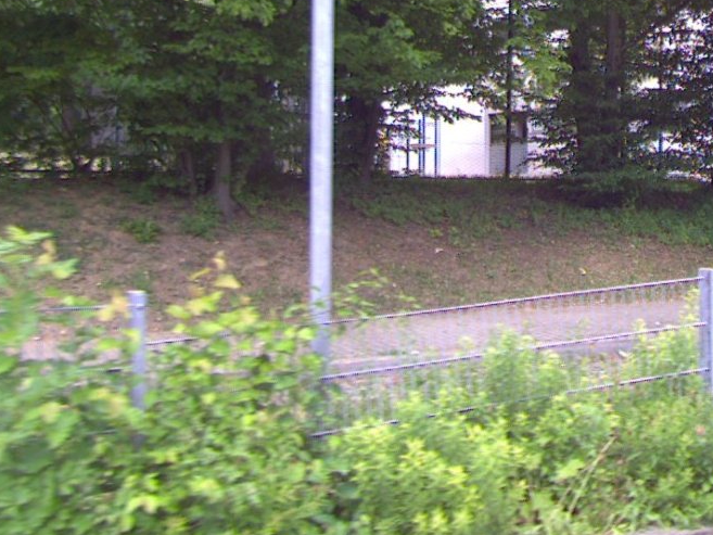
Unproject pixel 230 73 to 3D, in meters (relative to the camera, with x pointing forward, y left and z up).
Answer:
(12.06, 1.36, 2.08)

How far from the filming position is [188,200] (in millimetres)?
11453

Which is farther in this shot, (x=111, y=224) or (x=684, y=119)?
(x=684, y=119)

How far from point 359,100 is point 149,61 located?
3374 mm

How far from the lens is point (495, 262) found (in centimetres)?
1214

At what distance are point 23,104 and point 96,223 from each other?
95.1 inches

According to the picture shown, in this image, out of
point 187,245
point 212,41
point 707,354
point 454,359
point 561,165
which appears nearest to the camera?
point 707,354

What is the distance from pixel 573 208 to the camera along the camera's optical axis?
45.8ft

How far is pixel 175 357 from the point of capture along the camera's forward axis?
8.03 m

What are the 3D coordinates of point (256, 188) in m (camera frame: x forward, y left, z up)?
(12.33, 1.09, 0.87)

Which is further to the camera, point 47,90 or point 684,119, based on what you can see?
point 684,119

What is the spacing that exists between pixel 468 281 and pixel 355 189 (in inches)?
92.6

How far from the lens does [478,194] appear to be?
1416cm

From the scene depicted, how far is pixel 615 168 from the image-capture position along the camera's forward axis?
13.9 metres

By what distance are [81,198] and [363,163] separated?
158 inches

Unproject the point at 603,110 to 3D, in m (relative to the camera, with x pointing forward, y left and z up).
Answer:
(14.40, -3.43, 2.08)

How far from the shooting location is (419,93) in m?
12.7

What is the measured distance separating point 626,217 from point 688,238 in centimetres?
86

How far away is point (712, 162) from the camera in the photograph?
54.0 feet

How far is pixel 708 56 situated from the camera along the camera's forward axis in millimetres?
16714

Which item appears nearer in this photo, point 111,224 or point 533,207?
point 111,224

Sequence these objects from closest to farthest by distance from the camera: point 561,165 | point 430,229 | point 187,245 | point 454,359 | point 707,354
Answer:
1. point 707,354
2. point 454,359
3. point 187,245
4. point 430,229
5. point 561,165

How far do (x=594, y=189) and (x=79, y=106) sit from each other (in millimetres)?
6760
